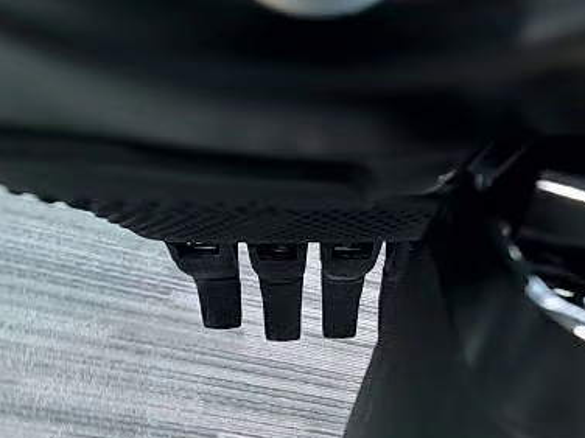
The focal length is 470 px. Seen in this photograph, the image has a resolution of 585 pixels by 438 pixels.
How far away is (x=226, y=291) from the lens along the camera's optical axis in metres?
0.158

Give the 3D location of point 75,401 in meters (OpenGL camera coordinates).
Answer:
(-0.252, -0.213, -0.539)

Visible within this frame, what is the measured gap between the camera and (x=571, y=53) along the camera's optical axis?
5.1cm

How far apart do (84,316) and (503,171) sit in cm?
60.0

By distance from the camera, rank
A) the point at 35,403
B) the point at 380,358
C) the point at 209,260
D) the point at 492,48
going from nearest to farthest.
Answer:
1. the point at 492,48
2. the point at 380,358
3. the point at 209,260
4. the point at 35,403

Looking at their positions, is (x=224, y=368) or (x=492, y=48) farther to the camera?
(x=224, y=368)

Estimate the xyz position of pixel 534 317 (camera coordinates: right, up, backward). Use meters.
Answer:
(0.028, -0.011, -0.053)

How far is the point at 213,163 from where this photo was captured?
6.4 centimetres

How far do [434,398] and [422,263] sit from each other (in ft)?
0.065

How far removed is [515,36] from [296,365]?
58.5cm

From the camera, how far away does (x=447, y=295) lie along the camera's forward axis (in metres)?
0.062

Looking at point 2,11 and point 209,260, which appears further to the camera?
point 209,260

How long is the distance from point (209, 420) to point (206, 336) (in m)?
0.104

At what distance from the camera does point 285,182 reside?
6.7 centimetres

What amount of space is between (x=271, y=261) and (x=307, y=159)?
2.51 inches

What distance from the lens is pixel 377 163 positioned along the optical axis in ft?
0.207

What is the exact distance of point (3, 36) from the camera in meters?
0.055

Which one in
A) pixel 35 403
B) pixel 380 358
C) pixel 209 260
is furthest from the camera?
pixel 35 403

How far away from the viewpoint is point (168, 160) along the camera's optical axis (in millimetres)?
65

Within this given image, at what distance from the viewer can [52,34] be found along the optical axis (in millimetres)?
55

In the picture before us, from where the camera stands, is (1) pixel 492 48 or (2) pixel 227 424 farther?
(2) pixel 227 424

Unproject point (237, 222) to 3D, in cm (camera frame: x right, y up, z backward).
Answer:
(-1.0, -0.1, -8.3)
